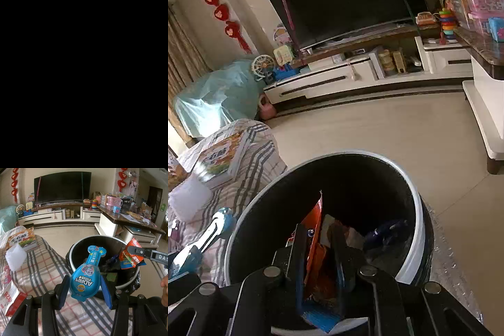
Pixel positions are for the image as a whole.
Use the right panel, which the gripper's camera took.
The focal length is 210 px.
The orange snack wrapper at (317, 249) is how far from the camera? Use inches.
The depth is 4.0 in.
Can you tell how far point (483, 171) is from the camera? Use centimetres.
Roughly 71.8 cm.
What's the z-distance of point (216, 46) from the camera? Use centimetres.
It's roughly 212.0 cm from the lens.
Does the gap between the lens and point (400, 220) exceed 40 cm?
no
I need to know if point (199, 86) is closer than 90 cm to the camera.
no
